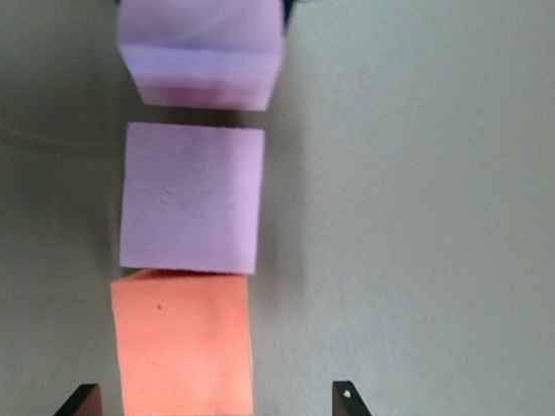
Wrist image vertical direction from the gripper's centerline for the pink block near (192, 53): up
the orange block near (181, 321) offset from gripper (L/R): 1.6 cm left
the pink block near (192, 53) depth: 15.4 cm
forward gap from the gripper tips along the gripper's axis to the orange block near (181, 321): 0.8 cm
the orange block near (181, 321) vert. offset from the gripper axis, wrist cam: 2.6 cm up
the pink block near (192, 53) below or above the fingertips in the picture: above
